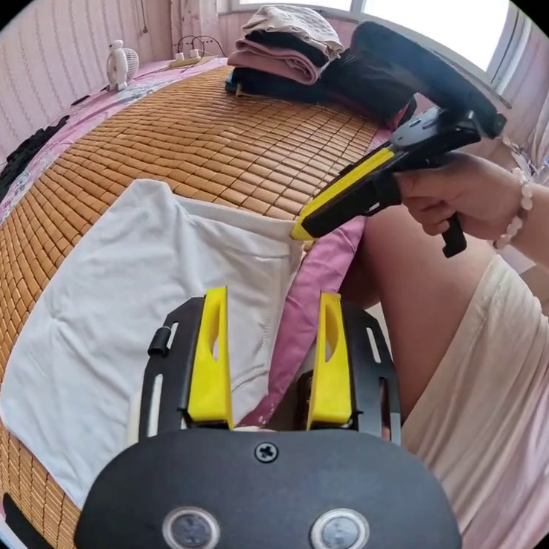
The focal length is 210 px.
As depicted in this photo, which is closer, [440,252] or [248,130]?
[440,252]

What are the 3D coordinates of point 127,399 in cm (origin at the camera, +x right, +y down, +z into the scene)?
(-15.5, 12.9, 16.3)

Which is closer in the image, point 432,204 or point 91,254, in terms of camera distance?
point 432,204

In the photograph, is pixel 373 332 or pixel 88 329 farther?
pixel 88 329

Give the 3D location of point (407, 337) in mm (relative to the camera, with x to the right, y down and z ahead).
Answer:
(159, 73, 215)

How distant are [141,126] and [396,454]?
687mm

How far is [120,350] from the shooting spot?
186 millimetres

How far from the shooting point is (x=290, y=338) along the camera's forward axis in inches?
9.00

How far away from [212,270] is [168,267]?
56mm

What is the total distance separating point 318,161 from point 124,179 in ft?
1.19

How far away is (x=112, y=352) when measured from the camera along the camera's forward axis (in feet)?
0.60

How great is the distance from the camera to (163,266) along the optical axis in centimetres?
23.4

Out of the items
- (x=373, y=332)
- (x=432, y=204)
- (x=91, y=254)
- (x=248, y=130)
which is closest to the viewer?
(x=373, y=332)

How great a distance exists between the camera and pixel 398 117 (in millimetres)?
418

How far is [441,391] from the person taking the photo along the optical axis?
0.14m

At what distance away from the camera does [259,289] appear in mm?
226

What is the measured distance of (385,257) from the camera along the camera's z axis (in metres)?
0.27

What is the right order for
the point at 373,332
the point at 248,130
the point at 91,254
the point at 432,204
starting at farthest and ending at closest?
the point at 248,130 → the point at 91,254 → the point at 432,204 → the point at 373,332

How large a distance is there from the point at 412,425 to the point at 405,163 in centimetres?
23.2

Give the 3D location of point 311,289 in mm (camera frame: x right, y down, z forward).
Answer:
(45, 17, 252)

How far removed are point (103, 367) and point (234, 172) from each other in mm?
329

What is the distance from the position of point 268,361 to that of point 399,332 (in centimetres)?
16.8

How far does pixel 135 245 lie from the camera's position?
0.806 ft
